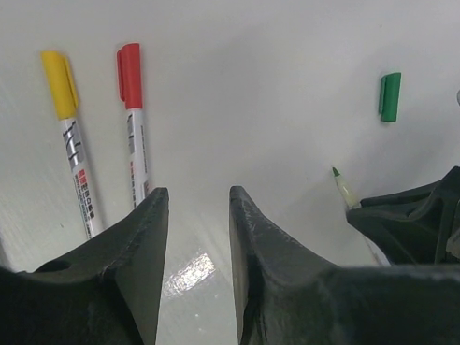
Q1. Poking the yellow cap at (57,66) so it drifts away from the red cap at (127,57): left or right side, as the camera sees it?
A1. Right.

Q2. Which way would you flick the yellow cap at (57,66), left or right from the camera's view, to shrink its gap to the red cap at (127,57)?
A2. Right.

